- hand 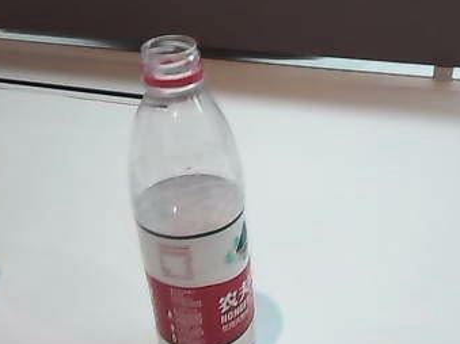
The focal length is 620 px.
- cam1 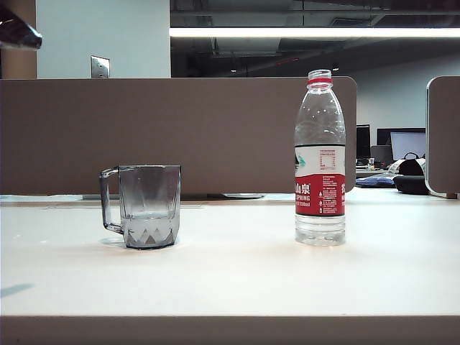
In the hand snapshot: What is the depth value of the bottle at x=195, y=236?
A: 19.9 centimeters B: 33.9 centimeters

B

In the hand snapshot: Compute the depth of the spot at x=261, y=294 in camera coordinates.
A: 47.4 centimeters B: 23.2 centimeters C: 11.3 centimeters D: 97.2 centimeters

A

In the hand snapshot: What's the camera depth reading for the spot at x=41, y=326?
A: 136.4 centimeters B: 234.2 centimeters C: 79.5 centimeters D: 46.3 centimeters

D

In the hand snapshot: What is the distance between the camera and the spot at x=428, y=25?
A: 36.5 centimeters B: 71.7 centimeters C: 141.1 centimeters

B

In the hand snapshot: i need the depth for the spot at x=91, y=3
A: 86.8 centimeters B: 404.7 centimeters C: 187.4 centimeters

A

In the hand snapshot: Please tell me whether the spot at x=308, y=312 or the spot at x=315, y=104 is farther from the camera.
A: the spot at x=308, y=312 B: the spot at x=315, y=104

B

